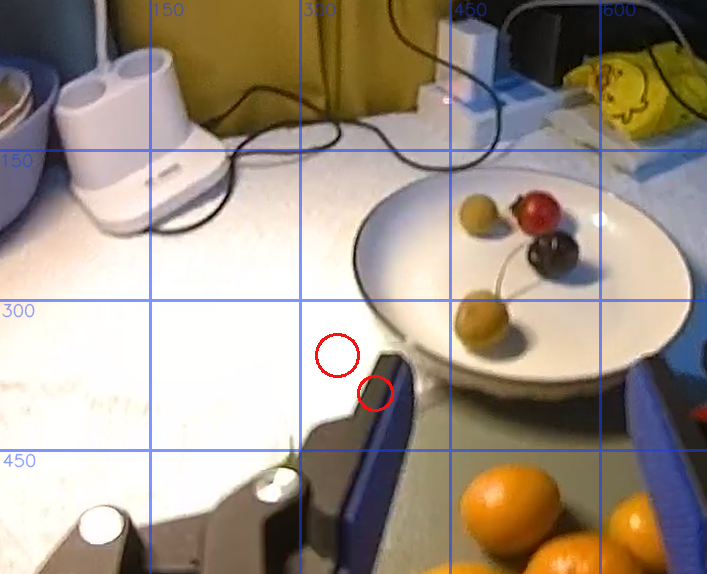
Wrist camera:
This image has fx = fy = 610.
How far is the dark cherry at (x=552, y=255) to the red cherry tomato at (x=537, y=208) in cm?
4.3 cm
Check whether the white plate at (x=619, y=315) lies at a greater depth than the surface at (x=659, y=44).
No
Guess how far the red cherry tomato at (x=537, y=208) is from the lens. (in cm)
34.2 cm
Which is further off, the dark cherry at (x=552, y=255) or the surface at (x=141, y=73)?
The surface at (x=141, y=73)
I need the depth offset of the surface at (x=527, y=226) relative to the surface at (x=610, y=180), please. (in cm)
-5.9 cm
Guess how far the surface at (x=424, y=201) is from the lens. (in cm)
35.6 cm
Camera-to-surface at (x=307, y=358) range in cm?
29.7 cm
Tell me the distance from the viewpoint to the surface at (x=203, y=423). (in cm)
26.8 cm
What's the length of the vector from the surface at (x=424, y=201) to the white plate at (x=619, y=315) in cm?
13.1 cm
